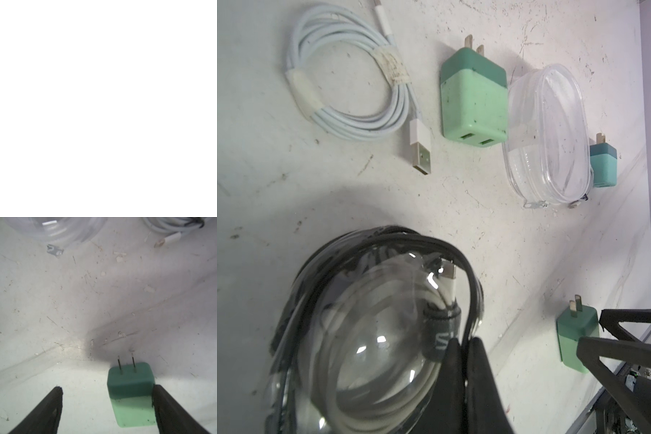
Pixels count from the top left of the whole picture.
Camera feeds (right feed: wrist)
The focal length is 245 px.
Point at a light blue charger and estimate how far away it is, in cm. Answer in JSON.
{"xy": [603, 165], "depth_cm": 29.4}
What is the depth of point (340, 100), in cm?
11.9
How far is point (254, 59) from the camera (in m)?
0.098
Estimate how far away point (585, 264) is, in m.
0.299
